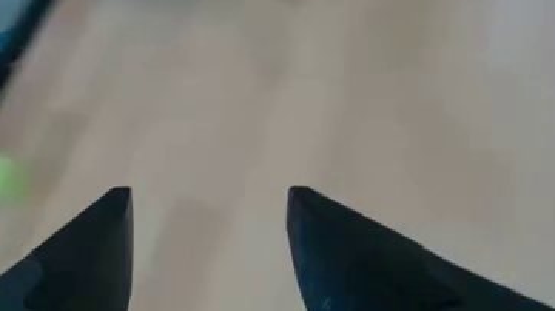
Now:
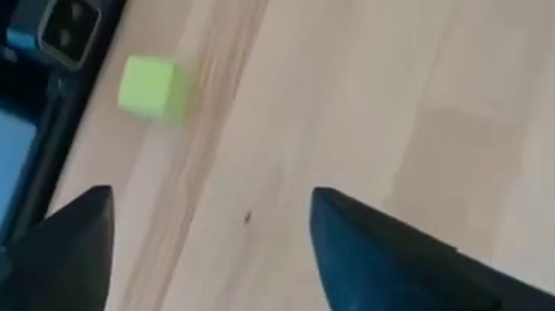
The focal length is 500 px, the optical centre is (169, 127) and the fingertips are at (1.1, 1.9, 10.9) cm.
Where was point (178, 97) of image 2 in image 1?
[16, 186]
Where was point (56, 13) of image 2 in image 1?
out of view
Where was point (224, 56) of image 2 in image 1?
[52, 158]
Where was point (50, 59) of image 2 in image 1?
out of view
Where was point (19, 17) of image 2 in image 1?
out of view
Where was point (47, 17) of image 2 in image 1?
out of view
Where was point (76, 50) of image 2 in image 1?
out of view
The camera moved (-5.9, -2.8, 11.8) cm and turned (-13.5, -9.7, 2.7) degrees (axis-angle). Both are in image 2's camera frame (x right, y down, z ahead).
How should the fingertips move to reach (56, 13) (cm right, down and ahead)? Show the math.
Same point in image 1: out of view, so can't triangulate
Depth ~ 28.5 cm
Right of the camera = (x - centre x) * depth / focal length = (56 - 169) * 28.5 / 500 = -6.4 cm
Down from the camera = (y - centre y) * depth / focal length = (13 - 127) * 28.5 / 500 = -6.5 cm
Offset = (right, down, depth) - fingertips = (-6.4, -6.5, 28.5) - (1.1, 1.9, 10.9) = (-7.5, -8.4, 17.6) cm
Would the fingertips close on that exact spot? no
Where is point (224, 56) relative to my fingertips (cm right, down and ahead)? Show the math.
Same point in image 1: (52, 158)
Lens distortion: small
Without the rotation = (52, 158) rotated by (13.5, 9.7, -2.7) degrees = (137, 43)
Parallax in x = 137 - 224 = -87 px
Pixels from centre = 137 - 169 = -32 px
Depth = (focal length * move right - pixels from centre * move ahead) / parallax = (500 * (-5.9) - (-32) * 11.8) / (-87) = (-2950 - (-377.6)) / (-87) = -2572.4 / (-87) = 29.6 cm
Right of the camera = (x - centre x) * depth / focal length = (224 - 169) * 29.6 / 500 = 3.3 cm
Down from the camera = (y - centre y) * depth / focal length = (56 - 127) * 29.6 / 500 = -4.2 cm
Offset = (right, down, depth) - fingertips = (3.3, -4.2, 29.6) - (1.1, 1.9, 10.9) = (2.2, -6.1, 18.7) cm
Would the fingertips close on that exact spot? no
